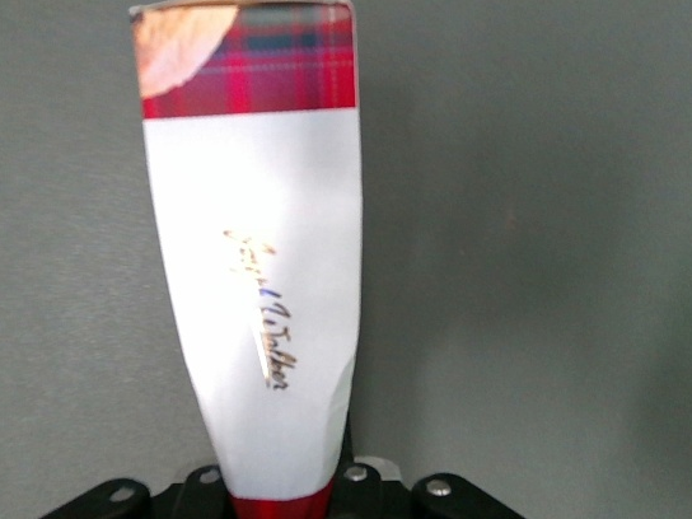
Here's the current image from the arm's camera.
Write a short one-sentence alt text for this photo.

A white package with a red plaid end is held by a black gripper in front of a plain grey surface.

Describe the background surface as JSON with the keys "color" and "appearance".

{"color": "grey", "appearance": "plain"}

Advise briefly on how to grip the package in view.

Grip its sides gently; avoid crushing it.

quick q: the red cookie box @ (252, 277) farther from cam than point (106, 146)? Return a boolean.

False

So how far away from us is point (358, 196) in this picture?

4 inches.

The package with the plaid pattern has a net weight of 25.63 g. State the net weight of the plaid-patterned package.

25.63 g

